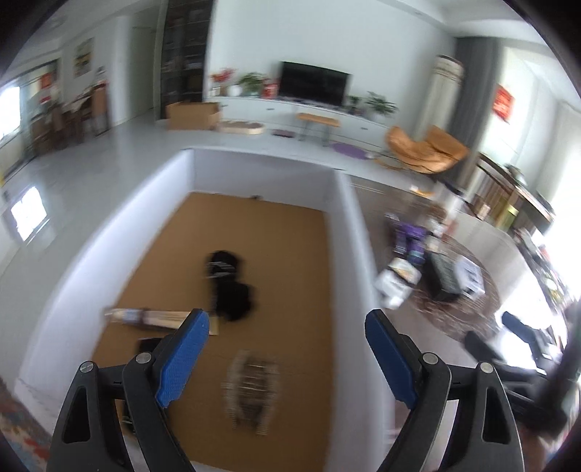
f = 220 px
[INFO] pixel (x=369, y=76) observed depth (m): 2.01
[INFO] depth reading for pixel (x=161, y=303) (m): 0.24
[INFO] pixel (x=448, y=388) depth value (m): 0.05
[INFO] the gold cosmetic tube at (x=160, y=318) camera depth (m): 0.21
[INFO] pixel (x=353, y=111) depth (from camera) (m): 2.38
